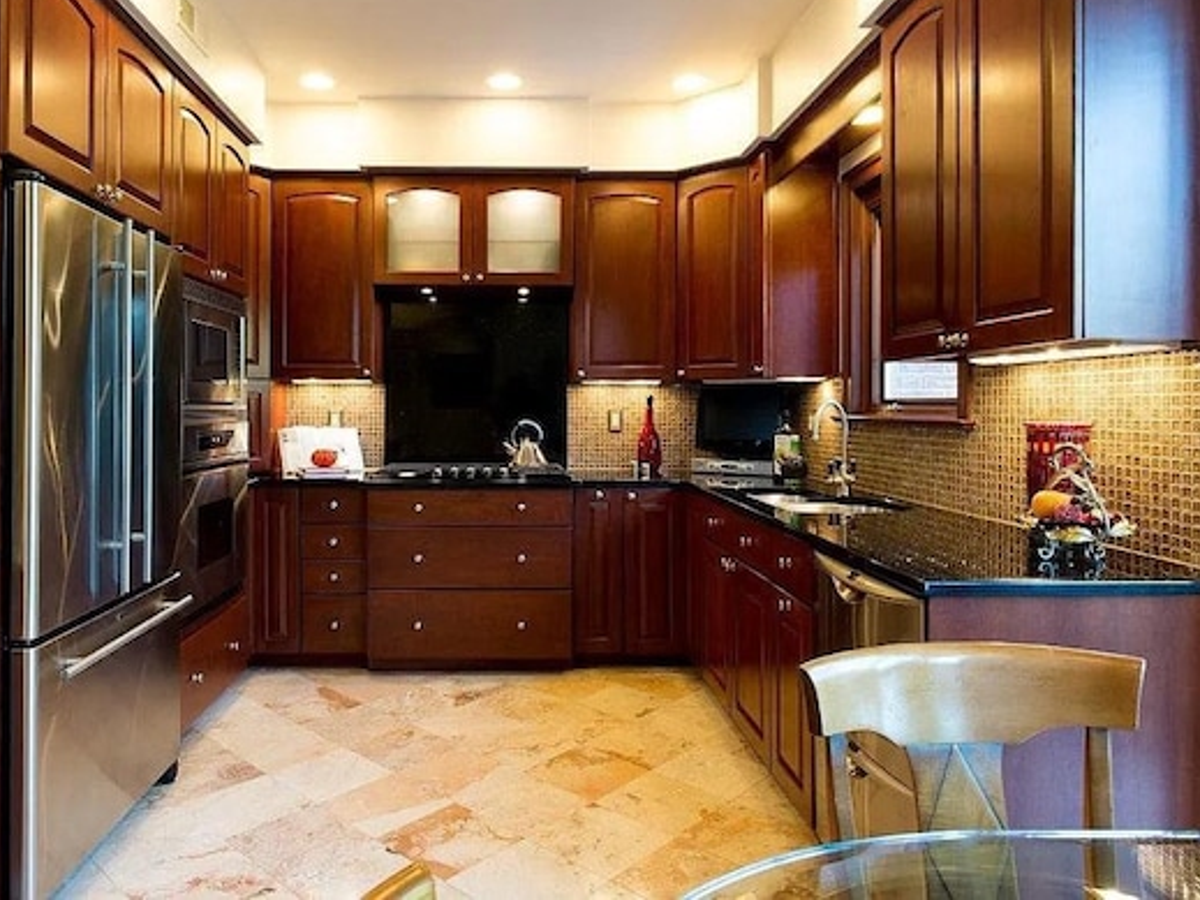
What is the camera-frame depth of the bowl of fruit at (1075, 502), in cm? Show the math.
Edges: (1081, 445), (1081, 579)
True span parallel to the image plane ~ 30.7 cm
Span in pixels = 579 - 445 = 134 px
Focal length ~ 800 px
Distance = focal length * true span / span in pixels = 800 * 30.7 / 134 = 183.3 cm
